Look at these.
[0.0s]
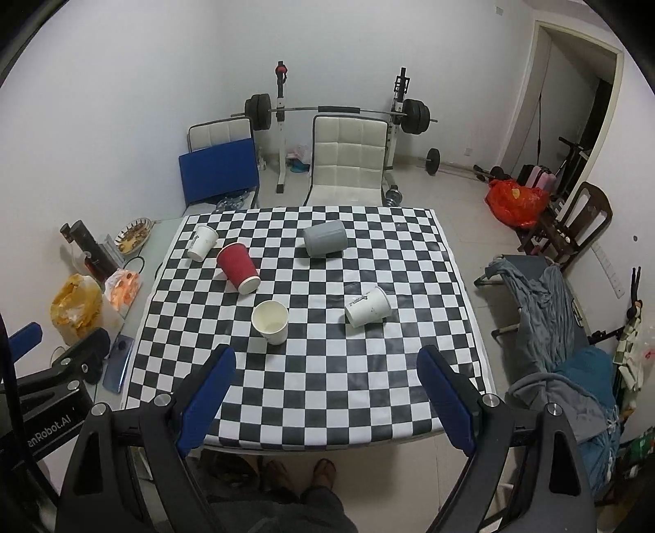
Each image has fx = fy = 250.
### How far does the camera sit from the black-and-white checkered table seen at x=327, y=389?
~491 millimeters

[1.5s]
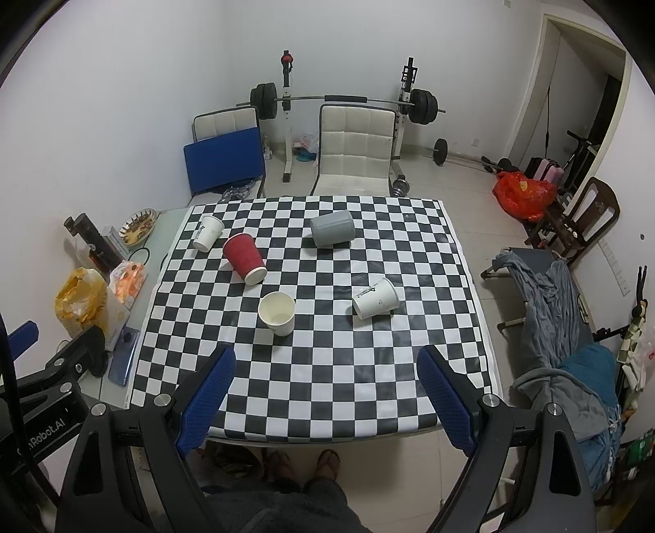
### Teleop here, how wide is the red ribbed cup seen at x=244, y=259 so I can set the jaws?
~77 millimeters

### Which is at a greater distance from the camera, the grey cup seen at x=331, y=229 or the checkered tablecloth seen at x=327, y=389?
the grey cup

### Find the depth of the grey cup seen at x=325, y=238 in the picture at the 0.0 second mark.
~648 millimeters

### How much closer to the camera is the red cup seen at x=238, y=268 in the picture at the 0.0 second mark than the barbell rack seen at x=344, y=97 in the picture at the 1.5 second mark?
1036 millimeters

